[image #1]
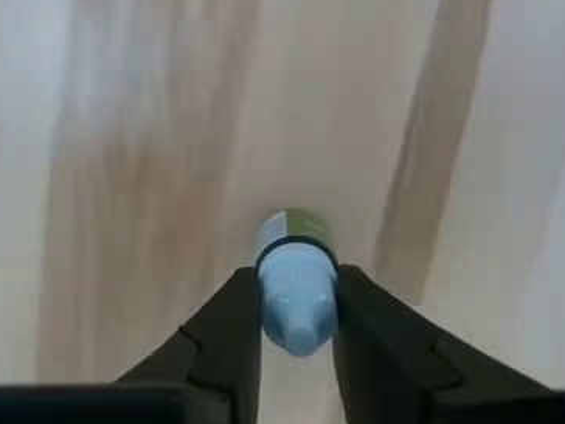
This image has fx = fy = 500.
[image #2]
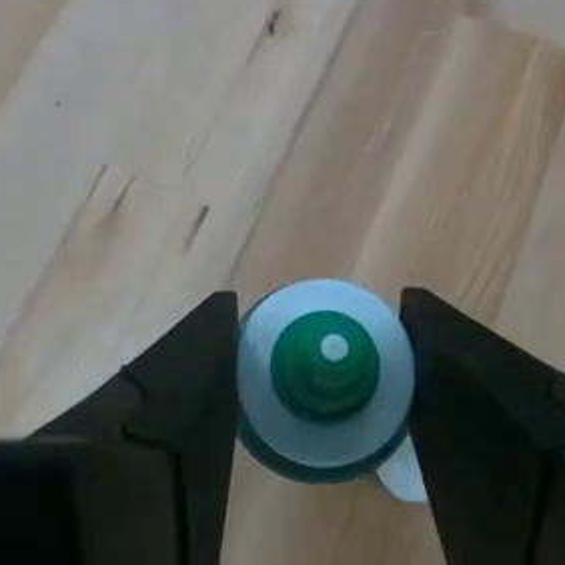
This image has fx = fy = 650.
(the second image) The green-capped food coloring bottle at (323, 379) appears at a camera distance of 9.1 cm.
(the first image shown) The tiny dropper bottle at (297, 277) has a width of 1.5 cm.
